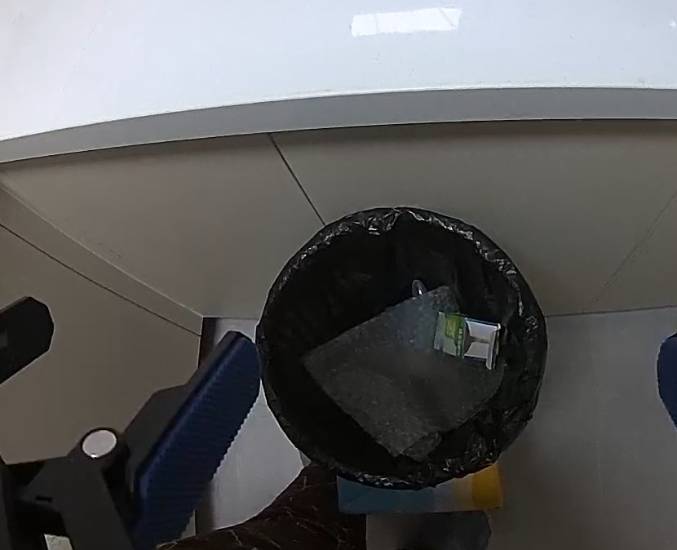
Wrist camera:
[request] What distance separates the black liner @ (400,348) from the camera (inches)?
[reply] Around 24.1 inches.
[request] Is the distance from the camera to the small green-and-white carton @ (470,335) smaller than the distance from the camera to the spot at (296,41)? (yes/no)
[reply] no
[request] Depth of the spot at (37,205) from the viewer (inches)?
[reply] 23.7 inches.
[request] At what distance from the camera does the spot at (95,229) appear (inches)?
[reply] The spot at (95,229) sits about 26.2 inches away.
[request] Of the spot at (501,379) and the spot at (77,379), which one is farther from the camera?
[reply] I'd go with the spot at (77,379).
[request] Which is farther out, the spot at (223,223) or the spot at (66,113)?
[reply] The spot at (223,223) is more distant.
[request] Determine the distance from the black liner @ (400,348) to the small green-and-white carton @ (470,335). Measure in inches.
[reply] I'd say 3.7 inches.
